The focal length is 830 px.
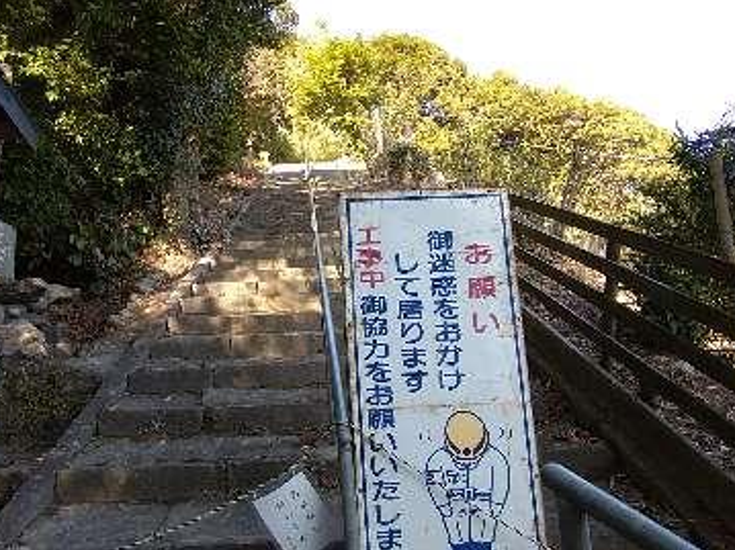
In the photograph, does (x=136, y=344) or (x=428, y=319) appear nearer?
(x=428, y=319)

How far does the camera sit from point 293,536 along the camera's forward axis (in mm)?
3133

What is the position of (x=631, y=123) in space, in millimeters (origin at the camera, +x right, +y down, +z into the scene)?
(4422, -2552, 14428)

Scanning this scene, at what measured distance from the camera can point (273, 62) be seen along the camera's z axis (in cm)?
2094

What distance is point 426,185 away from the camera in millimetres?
12508

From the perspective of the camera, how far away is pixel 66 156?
858 centimetres

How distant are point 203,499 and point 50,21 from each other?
6.09 meters

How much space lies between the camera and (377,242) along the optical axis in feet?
11.4

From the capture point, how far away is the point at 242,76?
1504 centimetres

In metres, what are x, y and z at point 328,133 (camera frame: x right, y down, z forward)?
(-0.96, -3.44, 20.26)

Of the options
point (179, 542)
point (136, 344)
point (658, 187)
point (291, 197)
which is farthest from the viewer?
point (291, 197)

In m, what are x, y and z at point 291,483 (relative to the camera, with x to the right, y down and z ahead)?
(-0.29, 0.81, 3.19)

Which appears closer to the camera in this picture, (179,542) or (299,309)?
(179,542)

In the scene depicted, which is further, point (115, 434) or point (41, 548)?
point (115, 434)

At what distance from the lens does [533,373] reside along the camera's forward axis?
6123 millimetres

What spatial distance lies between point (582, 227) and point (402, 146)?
8.22 meters

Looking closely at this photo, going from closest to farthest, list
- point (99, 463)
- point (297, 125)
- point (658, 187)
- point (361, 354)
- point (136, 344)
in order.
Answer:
point (361, 354), point (99, 463), point (658, 187), point (136, 344), point (297, 125)

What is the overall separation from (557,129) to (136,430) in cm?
1014

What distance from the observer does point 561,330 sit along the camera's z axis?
6903 mm

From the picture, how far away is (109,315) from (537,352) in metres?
4.06

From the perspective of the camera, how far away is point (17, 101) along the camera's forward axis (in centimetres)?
408

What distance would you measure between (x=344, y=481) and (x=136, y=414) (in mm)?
2841

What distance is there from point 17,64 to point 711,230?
6.60 meters
